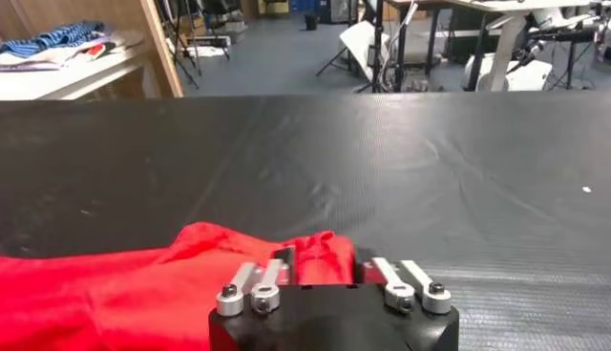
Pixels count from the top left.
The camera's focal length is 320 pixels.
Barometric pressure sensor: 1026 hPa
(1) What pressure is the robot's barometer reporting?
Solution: The barometer is reporting 1026 hPa.
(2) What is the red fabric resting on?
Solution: The red fabric is lying on a black surface.
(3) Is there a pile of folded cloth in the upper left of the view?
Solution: Yes, there is.
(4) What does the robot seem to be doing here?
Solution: It seems to be handling a piece of cloth, perhaps to fold or move it.
(5) 20cm — is point (305, 220) closer than that to the camera? Answer yes or no.
Solution: no
